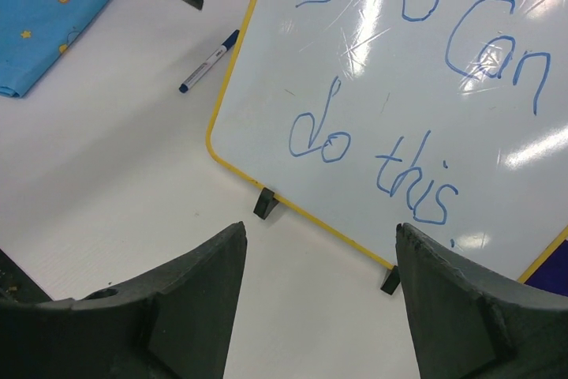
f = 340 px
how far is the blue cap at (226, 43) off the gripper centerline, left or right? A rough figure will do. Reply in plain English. For the fingers to line up with the blue cap at (226, 43), the hand should shift 0.14m left.
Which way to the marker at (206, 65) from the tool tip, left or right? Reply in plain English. In this image, the marker at (206, 65) sits on the gripper's left.
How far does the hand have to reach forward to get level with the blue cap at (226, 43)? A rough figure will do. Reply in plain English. Looking down the gripper's axis, the fingertips are behind the blue cap at (226, 43) by 0.41m.
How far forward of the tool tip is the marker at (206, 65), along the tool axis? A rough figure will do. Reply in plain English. The axial distance from the jaws to the marker at (206, 65) is 0.36m.
